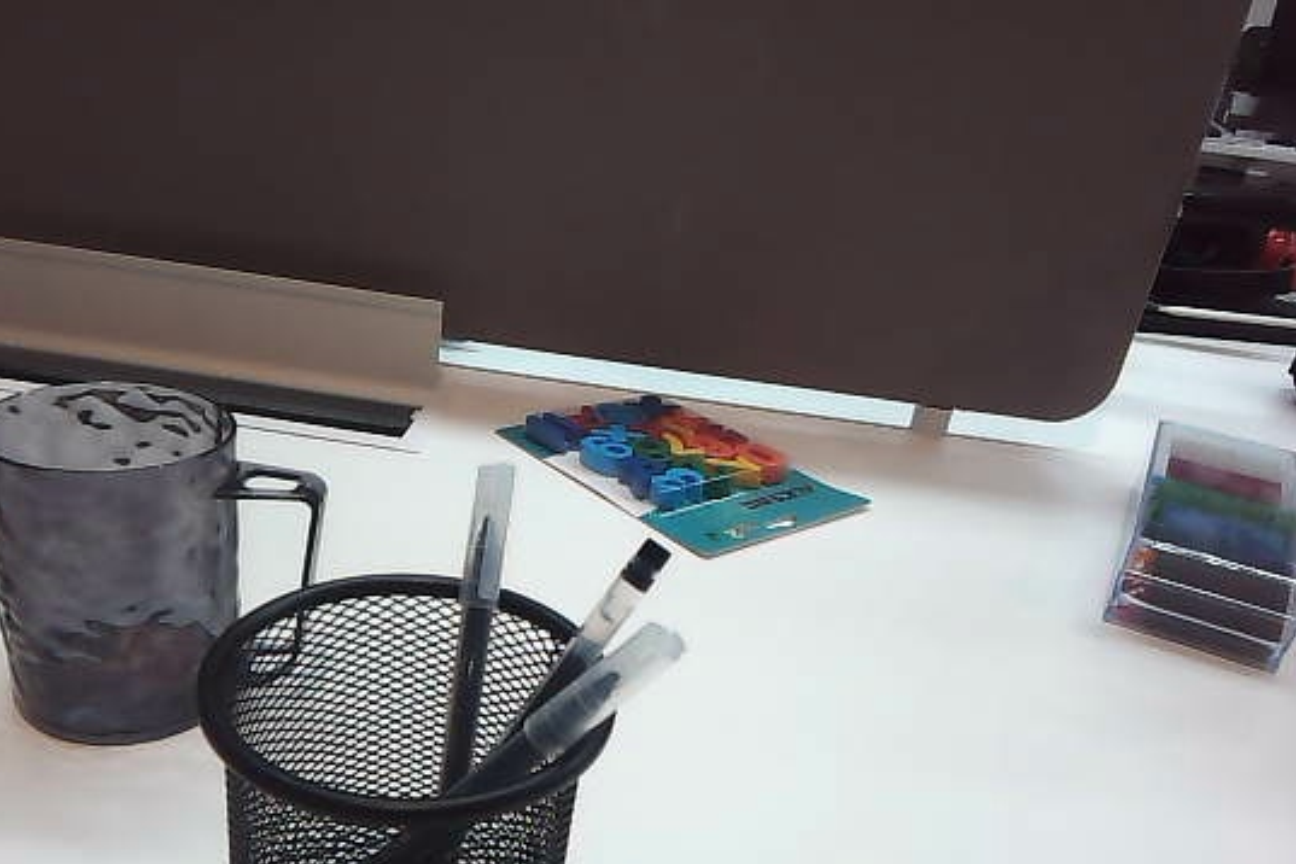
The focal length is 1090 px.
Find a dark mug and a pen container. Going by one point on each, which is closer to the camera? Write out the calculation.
Dark mug: pixel (107, 481), depth: about 31.4 cm
Pen container: pixel (327, 689), depth: about 27.7 cm
Compare the depths: 27.7 < 31.4
Closer to the camera: pen container
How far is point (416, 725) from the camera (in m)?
0.294
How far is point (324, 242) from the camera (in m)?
0.698
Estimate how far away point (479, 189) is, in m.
0.672
